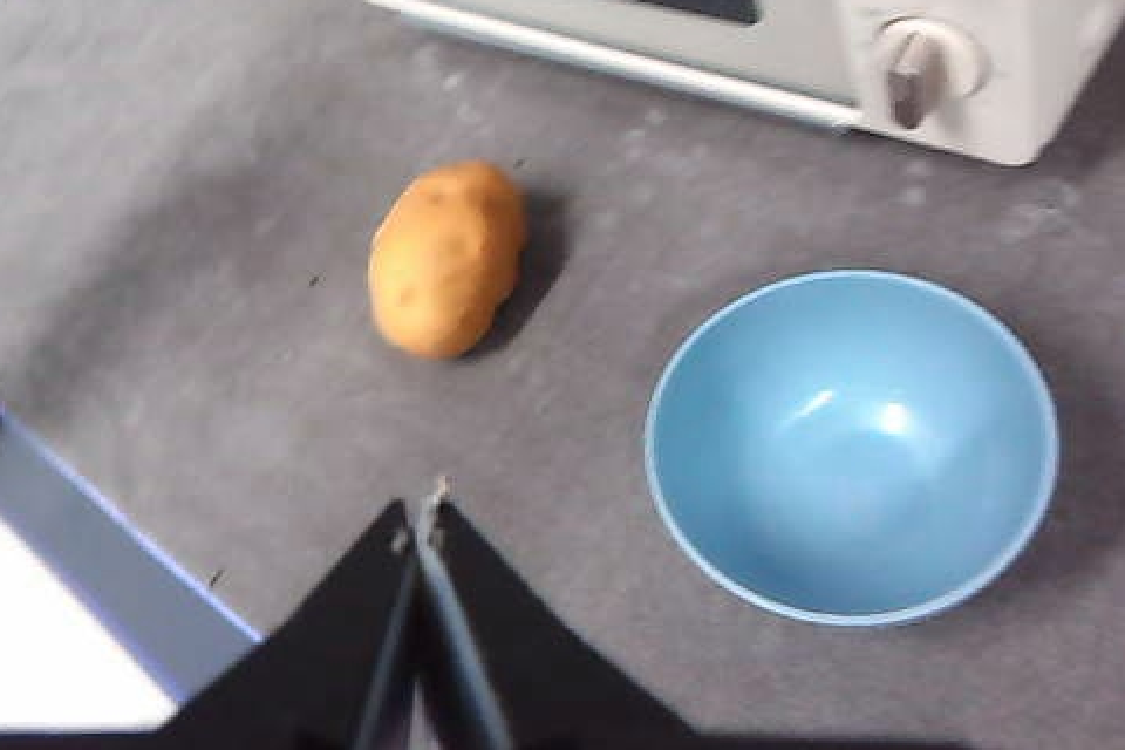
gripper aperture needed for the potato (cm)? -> ~6.3 centimeters
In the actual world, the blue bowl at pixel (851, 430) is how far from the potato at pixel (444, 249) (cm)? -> ~17.5 centimeters
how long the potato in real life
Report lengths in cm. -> ~9.1 centimeters
